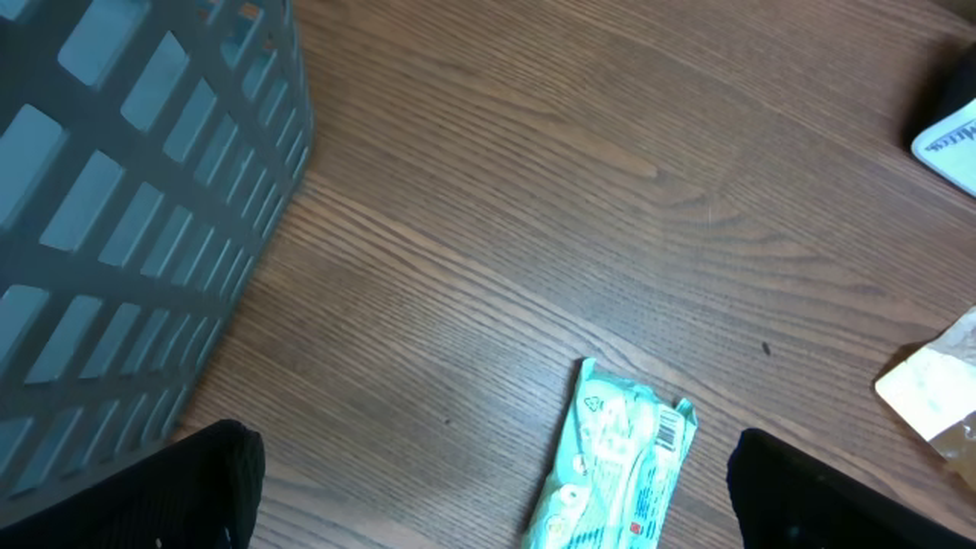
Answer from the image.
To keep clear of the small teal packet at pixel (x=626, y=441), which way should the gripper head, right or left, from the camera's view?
Left.
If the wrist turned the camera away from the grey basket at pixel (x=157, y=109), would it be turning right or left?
Right.
